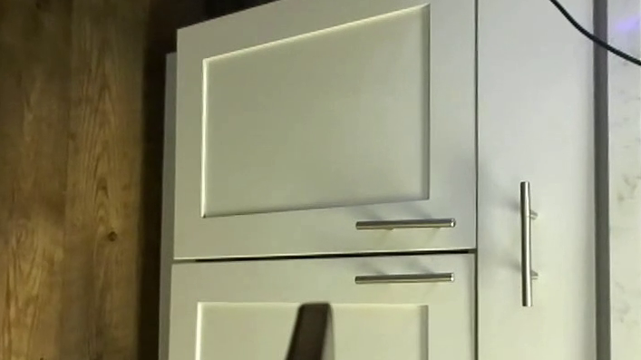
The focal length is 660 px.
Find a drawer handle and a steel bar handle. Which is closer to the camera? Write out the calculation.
Drawer handle: pixel (406, 278), depth ≈ 93.3 cm
Steel bar handle: pixel (527, 208), depth ≈ 81.8 cm
Comparison: 81.8 < 93.3
Answer: steel bar handle
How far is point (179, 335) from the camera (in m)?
1.204
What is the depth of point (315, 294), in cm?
103.8
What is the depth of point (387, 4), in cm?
97.7
